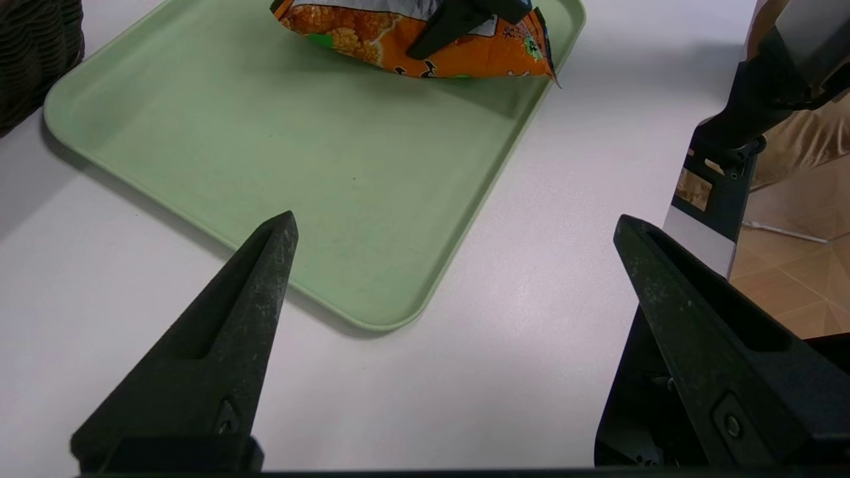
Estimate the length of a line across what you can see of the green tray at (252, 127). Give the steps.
Actual size ≈ 27.4 cm
Edges: (136, 24), (475, 215)
Apparent size = √((475 − 136)² + (215 − 24)²) = 389 px
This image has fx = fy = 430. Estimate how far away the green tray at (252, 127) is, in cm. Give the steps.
Distance from the camera = focal length × actual size ÷ apparent size = 430 × 27.4 ÷ 389 = 30.3 cm
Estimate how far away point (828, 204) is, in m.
1.407
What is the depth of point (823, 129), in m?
0.909
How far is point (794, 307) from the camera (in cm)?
122.8
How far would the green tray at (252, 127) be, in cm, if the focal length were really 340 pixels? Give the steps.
Distance from the camera = focal length × actual size ÷ apparent size = 340 × 27.4 ÷ 389 = 23.9 cm
